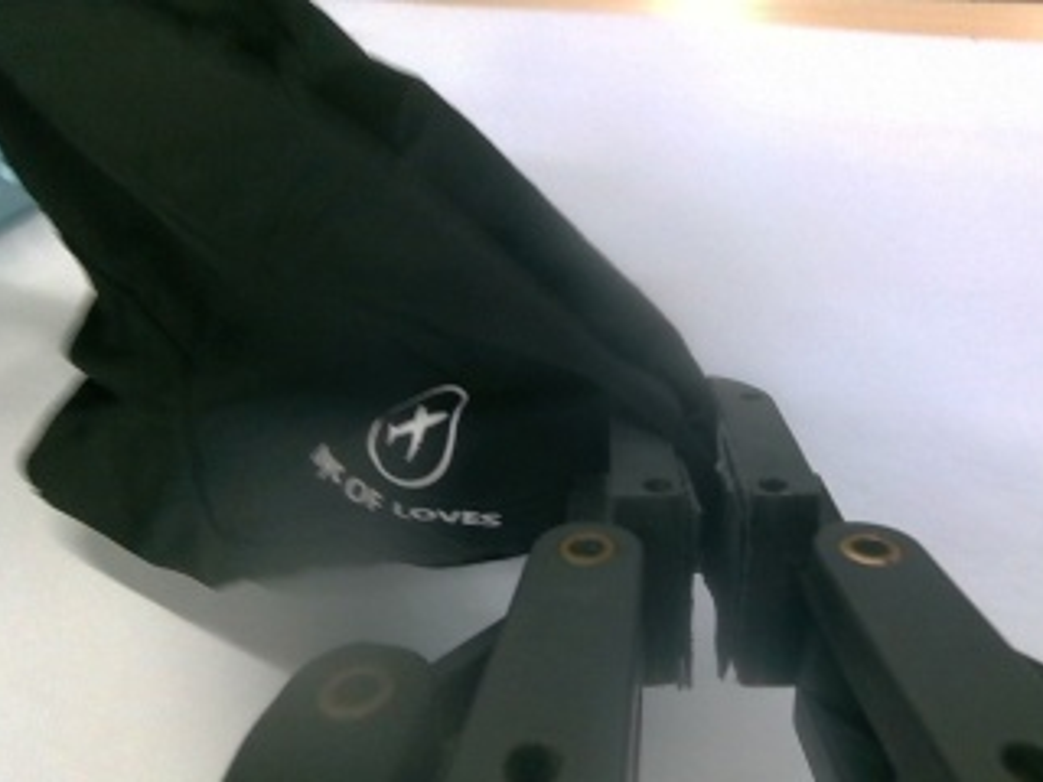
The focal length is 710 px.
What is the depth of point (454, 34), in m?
0.484
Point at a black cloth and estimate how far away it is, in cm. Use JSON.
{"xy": [366, 347], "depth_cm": 13.8}
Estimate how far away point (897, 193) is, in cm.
28.6
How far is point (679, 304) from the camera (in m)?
0.261
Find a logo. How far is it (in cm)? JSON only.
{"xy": [412, 431], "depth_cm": 14.1}
